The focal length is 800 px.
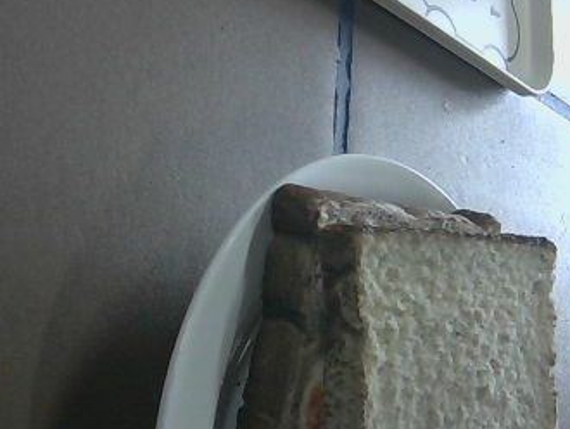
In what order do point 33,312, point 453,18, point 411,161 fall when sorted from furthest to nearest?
point 453,18 → point 411,161 → point 33,312

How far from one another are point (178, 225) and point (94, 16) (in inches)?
2.67

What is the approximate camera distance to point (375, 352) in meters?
0.208

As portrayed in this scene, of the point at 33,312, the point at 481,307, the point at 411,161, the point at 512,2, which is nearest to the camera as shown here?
the point at 33,312

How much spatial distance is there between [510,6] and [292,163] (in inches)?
8.70

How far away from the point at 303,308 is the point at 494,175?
0.739ft

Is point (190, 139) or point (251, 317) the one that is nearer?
point (251, 317)

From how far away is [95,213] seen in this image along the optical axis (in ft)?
0.743

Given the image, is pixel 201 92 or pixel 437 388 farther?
pixel 201 92

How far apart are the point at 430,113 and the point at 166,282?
17.8 cm

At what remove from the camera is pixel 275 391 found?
0.217m

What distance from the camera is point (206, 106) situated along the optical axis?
0.264 meters

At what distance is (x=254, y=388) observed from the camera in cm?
22.1

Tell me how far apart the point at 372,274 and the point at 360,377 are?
26mm

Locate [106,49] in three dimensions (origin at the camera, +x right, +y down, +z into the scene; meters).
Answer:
(-0.053, -0.049, 0.235)

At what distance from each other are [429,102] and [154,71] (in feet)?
0.535

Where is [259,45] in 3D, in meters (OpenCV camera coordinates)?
(-0.009, -0.061, 0.287)

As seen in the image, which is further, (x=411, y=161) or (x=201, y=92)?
(x=411, y=161)

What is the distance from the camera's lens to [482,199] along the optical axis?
1.308 ft

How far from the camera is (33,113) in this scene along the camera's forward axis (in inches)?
8.46

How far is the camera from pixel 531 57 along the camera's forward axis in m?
0.455

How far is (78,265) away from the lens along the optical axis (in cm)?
22.0

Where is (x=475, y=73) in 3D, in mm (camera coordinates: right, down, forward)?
(97, -72, 410)
